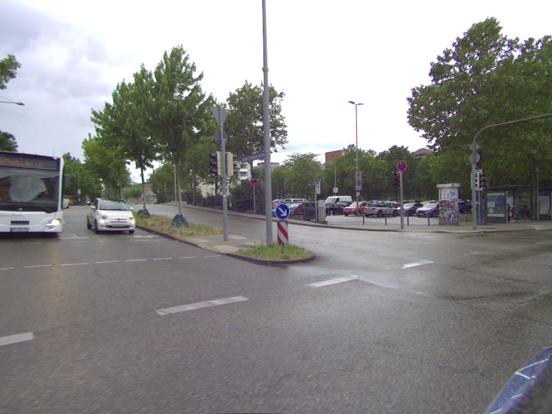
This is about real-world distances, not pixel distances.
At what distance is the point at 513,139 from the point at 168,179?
48.5 metres

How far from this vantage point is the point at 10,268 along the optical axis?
6800 millimetres

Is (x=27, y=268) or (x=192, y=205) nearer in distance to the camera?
(x=27, y=268)

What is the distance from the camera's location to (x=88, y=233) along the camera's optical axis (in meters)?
13.9

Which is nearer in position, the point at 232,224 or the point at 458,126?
the point at 232,224

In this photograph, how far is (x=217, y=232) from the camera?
1460 centimetres

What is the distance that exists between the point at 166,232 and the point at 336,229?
28.0 feet

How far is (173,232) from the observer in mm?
13998

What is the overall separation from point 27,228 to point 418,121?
23.3 metres

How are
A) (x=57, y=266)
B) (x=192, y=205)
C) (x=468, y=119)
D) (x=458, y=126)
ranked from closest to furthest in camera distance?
(x=57, y=266) → (x=458, y=126) → (x=468, y=119) → (x=192, y=205)

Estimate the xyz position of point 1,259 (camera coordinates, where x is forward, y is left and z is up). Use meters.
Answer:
(7.68, 6.50, -1.21)

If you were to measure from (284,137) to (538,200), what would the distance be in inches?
863

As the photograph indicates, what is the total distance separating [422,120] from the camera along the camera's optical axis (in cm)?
2621

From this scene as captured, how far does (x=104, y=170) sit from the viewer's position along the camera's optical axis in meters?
48.0

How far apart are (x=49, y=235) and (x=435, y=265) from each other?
43.4 feet

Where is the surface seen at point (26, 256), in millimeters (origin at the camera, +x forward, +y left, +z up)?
(8109, 6232, -1192)

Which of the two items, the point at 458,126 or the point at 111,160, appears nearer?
the point at 458,126

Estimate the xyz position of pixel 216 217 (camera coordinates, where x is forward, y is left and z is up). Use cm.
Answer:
(2530, 448, -74)

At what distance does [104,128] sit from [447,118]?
21763mm

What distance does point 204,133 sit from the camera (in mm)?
15472

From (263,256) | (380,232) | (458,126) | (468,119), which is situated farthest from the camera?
(468,119)

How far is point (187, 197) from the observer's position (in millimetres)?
44854

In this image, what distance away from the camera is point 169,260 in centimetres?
837
